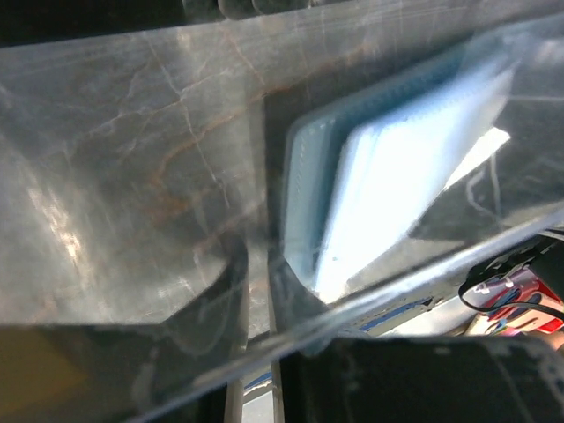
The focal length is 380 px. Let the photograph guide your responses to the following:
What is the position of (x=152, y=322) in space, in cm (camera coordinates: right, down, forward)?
(-5.3, 4.6, 15.4)

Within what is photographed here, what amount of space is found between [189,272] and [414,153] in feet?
0.29

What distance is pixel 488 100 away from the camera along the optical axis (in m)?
0.12

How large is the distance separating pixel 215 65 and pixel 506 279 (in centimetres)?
44.7

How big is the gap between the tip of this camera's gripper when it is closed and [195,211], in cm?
4.2

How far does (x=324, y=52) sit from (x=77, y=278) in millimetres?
95

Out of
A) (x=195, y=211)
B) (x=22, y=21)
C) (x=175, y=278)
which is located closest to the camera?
(x=22, y=21)

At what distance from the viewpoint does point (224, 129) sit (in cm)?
9.6

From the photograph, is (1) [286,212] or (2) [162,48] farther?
(1) [286,212]

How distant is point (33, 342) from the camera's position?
32 millimetres

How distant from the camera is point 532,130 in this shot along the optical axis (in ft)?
0.43

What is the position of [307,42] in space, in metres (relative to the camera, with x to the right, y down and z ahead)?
(0.006, -0.039, 0.089)

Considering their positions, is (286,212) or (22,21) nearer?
(22,21)

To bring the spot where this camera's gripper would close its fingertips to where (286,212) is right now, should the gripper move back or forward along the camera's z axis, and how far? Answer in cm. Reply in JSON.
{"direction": "back", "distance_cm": 2.1}

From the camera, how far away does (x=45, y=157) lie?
7.8cm

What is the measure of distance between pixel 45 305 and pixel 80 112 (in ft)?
0.23

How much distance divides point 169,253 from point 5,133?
0.209ft

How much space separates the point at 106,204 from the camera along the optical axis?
96 millimetres

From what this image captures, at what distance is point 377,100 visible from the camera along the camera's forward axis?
0.10 m

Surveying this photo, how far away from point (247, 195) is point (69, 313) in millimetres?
71

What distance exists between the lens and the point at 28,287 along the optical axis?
104mm

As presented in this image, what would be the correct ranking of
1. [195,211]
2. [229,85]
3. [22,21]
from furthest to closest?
1. [195,211]
2. [229,85]
3. [22,21]

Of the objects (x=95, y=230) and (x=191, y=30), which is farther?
(x=95, y=230)

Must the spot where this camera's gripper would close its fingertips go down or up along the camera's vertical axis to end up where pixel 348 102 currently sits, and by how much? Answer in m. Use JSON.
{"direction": "up", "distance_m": 0.048}

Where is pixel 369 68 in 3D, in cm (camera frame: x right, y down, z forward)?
(2.4, -3.9, 10.5)

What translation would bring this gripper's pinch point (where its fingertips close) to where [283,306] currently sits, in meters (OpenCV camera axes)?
(0.010, 0.004, -0.057)

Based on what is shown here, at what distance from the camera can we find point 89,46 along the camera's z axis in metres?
0.07
